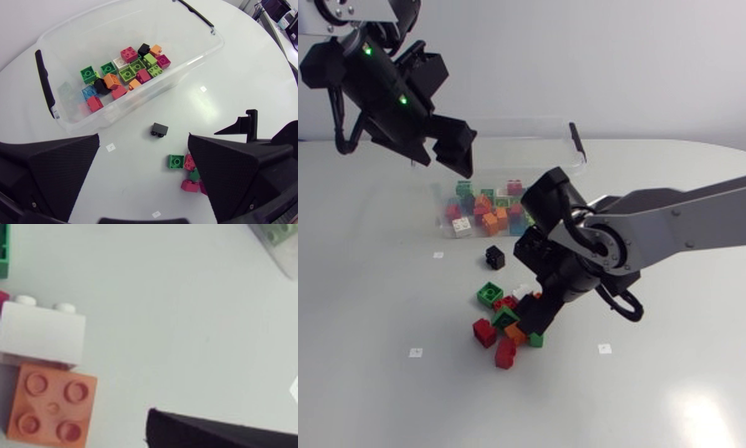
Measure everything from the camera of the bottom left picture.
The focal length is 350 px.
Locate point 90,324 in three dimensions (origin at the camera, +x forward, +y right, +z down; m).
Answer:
(0.162, -0.028, -0.006)

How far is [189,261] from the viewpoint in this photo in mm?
194

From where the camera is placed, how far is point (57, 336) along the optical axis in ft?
0.402

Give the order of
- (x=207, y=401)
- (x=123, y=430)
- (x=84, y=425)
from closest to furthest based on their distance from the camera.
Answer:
(x=84, y=425) → (x=123, y=430) → (x=207, y=401)

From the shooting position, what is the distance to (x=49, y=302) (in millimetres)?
156

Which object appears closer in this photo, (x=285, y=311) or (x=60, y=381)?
(x=60, y=381)

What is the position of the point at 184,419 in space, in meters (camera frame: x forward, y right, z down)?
(0.090, 0.010, 0.022)

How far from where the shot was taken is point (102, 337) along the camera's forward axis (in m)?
0.163

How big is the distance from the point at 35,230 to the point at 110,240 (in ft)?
0.129

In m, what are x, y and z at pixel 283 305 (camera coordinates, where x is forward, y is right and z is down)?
(0.219, 0.091, -0.019)

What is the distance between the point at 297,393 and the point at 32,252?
17.9 centimetres

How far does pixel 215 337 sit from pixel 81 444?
9.6 centimetres

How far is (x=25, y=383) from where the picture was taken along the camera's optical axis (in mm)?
125

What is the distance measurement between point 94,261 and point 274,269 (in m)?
0.125

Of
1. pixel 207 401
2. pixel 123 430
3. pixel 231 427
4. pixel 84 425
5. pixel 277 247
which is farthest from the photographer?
pixel 277 247

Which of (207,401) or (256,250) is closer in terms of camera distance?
(207,401)

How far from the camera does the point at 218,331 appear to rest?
0.191m

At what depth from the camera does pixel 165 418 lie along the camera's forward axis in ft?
0.319

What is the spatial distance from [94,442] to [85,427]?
2.4 cm

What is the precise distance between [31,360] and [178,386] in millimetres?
79

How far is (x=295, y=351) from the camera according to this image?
21.5cm

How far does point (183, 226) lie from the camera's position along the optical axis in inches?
7.80

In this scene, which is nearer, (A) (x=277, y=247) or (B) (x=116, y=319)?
(B) (x=116, y=319)
